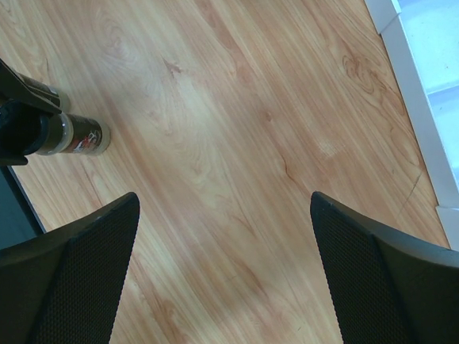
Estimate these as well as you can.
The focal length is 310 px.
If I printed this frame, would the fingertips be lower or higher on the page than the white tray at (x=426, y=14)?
The fingertips are lower in the frame.
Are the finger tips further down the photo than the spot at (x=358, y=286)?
No.
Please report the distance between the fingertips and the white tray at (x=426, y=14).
Measured from the fingertips, the white tray is 11.8 inches away.
